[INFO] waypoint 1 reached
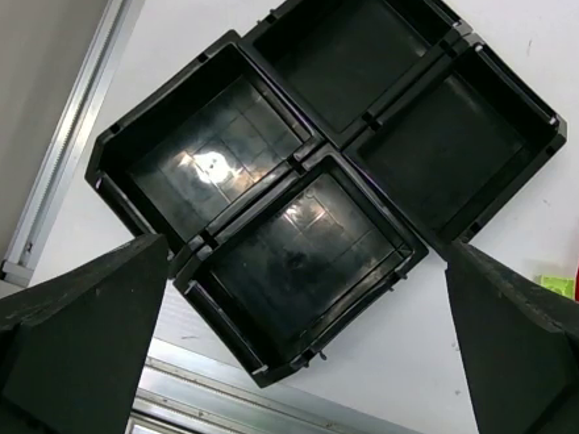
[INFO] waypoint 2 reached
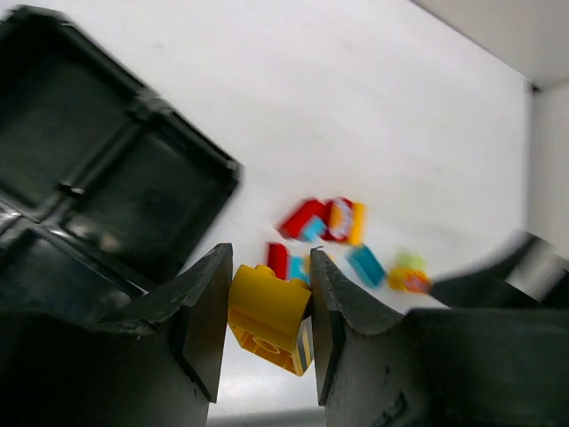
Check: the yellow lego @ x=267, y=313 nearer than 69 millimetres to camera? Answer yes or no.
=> No.
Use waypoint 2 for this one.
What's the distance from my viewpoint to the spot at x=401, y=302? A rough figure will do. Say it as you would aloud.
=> Five hundred seventy-nine millimetres.
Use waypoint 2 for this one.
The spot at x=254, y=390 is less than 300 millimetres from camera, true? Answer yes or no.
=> No.
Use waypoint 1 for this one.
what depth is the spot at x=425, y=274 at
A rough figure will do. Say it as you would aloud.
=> Four hundred seventy-five millimetres.
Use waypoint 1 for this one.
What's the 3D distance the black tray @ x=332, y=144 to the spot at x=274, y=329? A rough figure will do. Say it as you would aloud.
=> One hundred eighty-two millimetres.
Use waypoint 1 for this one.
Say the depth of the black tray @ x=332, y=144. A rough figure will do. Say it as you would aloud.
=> Four hundred four millimetres.
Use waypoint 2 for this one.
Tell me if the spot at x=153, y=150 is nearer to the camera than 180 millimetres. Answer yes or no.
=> No.
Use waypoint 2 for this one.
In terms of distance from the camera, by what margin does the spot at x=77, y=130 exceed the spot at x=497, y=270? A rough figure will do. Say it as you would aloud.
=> Forty-eight millimetres.
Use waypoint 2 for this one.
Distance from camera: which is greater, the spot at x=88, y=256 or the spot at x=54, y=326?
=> The spot at x=88, y=256.
